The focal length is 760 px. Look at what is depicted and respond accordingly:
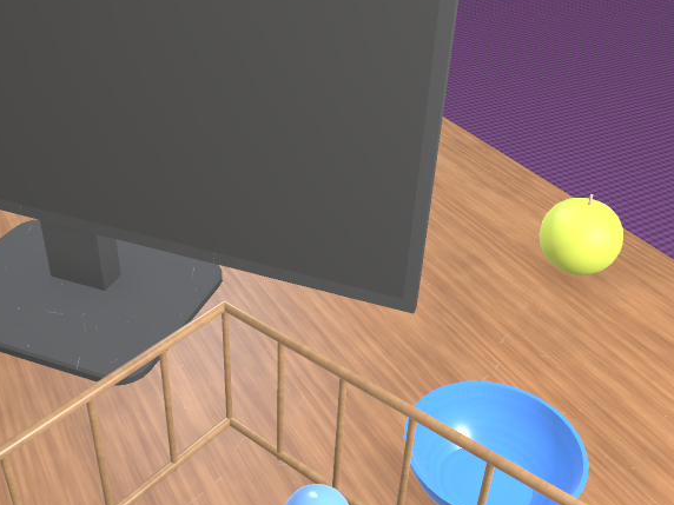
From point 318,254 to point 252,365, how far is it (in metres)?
0.118

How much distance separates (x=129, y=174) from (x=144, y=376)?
154 millimetres

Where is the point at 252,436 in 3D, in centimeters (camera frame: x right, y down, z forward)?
(-5.9, 12.8, 52.8)

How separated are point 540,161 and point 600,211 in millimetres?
2121

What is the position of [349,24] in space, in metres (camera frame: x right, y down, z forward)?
(0.007, -0.134, 0.443)

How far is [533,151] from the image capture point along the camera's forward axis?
2803 millimetres

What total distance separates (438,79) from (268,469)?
27.9cm

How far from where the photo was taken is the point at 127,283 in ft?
2.169

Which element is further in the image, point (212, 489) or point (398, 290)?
point (398, 290)

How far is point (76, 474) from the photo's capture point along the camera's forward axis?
0.501 meters

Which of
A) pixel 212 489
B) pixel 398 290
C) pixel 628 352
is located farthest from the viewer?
pixel 628 352

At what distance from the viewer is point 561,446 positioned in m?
0.508

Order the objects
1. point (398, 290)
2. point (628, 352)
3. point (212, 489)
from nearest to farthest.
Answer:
1. point (212, 489)
2. point (398, 290)
3. point (628, 352)

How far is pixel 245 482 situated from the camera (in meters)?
0.504

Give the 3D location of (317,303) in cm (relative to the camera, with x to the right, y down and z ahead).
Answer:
(-1.7, 4.5, 66.7)

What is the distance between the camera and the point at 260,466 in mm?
515

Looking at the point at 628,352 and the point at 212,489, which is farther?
the point at 628,352

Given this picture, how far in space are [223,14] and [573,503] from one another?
1.114 feet

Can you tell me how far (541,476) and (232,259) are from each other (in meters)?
0.266

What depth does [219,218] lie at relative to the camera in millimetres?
552

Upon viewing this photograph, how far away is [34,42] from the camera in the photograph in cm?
52.5

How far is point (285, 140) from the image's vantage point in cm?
49.9
